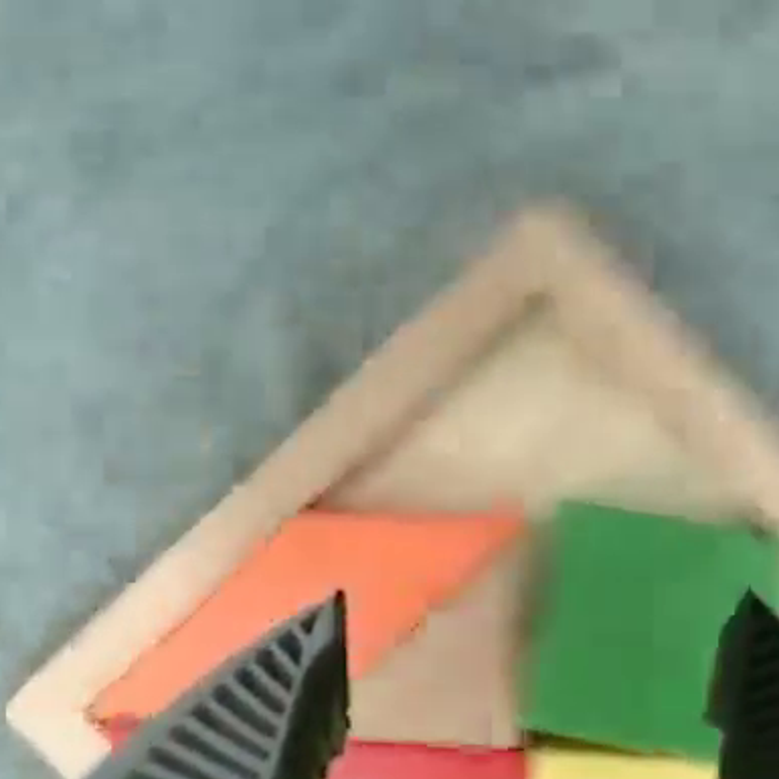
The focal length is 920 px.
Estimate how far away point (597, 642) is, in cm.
12.3
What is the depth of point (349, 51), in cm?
11.5
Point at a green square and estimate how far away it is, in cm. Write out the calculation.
Pixel: (642, 591)
Opposite edges: (631, 750), (673, 519)
Apparent span = √((673 - 631)² + (750 - 519)²) = 235 px
Actual span ≈ 3.2 cm
Distance = focal length · actual span / apparent span = 920 · 3.2 / 235 = 12.5 cm
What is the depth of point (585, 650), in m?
0.123
